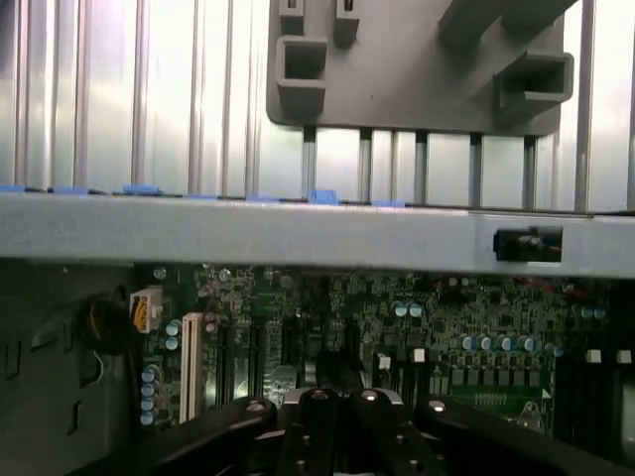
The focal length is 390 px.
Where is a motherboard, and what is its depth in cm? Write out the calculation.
Location: (483, 339)
Opposite edges: (143, 347), (566, 349)
Apparent span = sqrt((566 - 143)^2 + (349 - 347)^2) = 423 px
True span: about 27.9 cm
Depth = focal length * true span / apparent span = 390 * 27.9 / 423 = 25.7 cm
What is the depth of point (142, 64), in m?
0.266
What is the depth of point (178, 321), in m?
0.250
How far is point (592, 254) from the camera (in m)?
0.108
